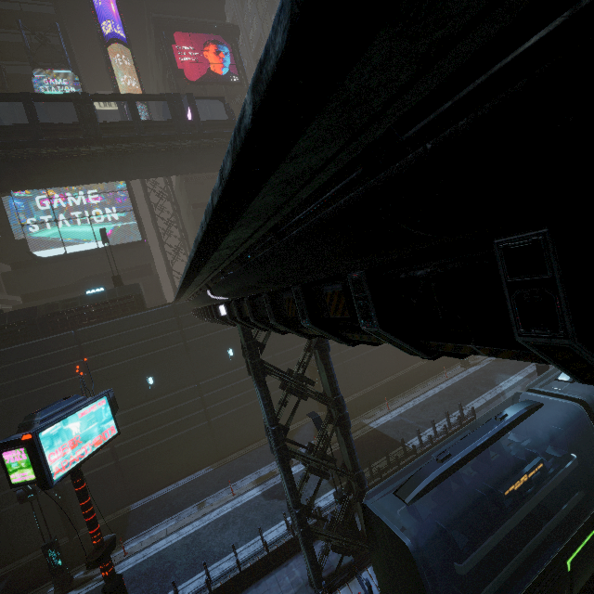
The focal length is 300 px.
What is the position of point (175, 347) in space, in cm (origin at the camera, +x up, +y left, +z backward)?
(-357, 856, -2098)

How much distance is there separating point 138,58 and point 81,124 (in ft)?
100

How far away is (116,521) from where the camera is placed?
18.2m

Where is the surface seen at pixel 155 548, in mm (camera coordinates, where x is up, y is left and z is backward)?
(-12825, 7230, -15172)

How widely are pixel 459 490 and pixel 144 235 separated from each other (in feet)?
110

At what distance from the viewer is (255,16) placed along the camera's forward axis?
148ft

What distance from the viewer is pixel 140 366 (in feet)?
65.8

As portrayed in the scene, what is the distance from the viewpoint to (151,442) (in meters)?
20.1

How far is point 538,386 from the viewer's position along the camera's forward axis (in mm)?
20016

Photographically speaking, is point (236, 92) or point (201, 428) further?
point (236, 92)

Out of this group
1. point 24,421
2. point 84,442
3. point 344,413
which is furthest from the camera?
point 344,413

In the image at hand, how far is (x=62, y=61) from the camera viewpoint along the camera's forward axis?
2712 centimetres

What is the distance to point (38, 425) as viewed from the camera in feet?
25.9

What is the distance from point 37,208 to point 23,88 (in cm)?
1183

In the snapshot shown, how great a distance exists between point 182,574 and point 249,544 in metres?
3.05

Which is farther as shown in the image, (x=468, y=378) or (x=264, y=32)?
(x=264, y=32)

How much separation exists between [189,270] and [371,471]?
569 inches

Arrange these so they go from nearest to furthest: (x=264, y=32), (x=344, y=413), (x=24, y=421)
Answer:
(x=24, y=421)
(x=344, y=413)
(x=264, y=32)

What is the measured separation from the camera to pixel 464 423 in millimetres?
17141

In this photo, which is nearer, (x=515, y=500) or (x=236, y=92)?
(x=515, y=500)

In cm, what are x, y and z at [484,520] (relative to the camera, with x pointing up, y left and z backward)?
(-612, -515, -814)

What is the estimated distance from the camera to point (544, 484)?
11.2 meters

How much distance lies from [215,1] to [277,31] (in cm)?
4871
